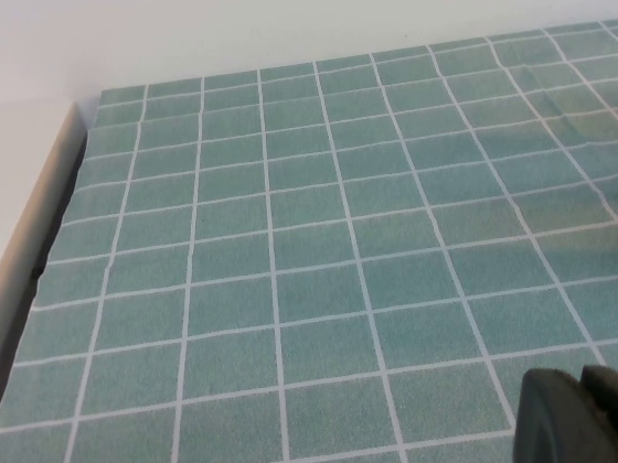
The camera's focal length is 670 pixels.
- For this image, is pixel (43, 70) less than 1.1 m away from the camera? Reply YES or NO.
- YES
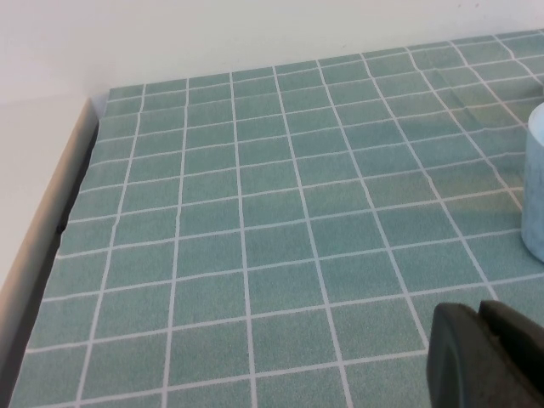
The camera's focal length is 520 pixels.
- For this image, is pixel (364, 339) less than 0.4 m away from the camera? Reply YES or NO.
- YES
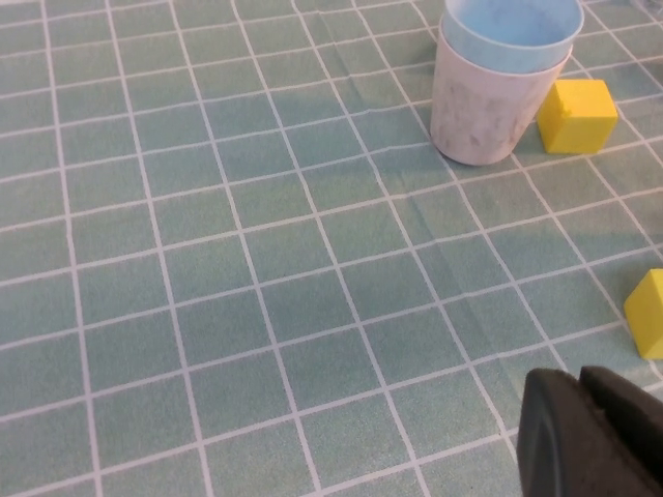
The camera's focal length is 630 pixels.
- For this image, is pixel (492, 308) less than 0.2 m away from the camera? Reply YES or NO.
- NO
